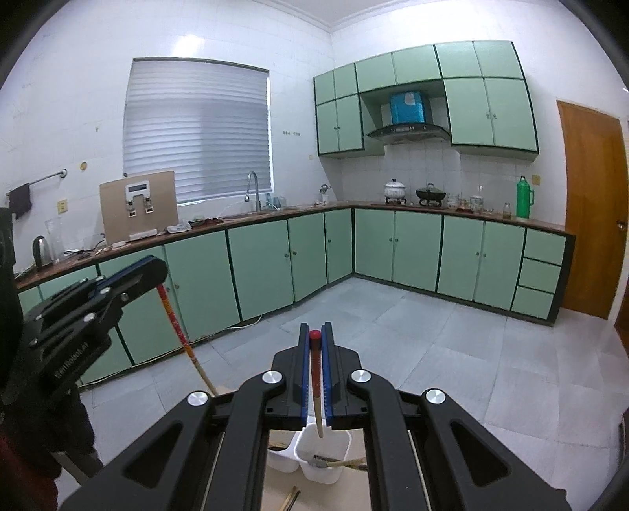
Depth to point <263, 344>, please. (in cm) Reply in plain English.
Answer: Point <263, 344> is at a depth of 151.1 cm.
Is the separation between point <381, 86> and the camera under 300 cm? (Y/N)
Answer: Y.
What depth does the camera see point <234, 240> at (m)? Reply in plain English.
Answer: In camera coordinates, point <234, 240> has a depth of 1.527 m.
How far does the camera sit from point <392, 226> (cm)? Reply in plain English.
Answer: Looking through the camera, point <392, 226> is about 213.2 cm away.
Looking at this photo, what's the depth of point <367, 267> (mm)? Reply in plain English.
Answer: Seen from the camera, point <367, 267> lies at a depth of 2460 mm.
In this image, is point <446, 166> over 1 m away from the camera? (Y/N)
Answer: Y.
